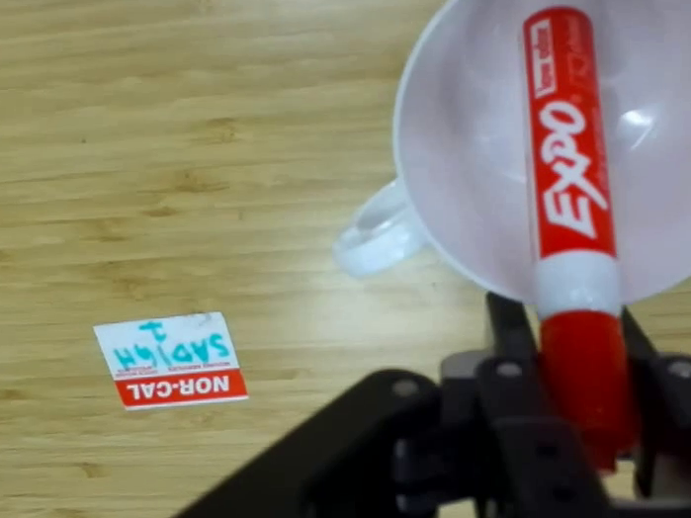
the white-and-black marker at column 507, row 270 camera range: White-and-black marker not found
straight-line distance the point at column 670, row 481 to the point at column 116, row 357: 22.4 cm
red-and-white marker pixel: column 570, row 141
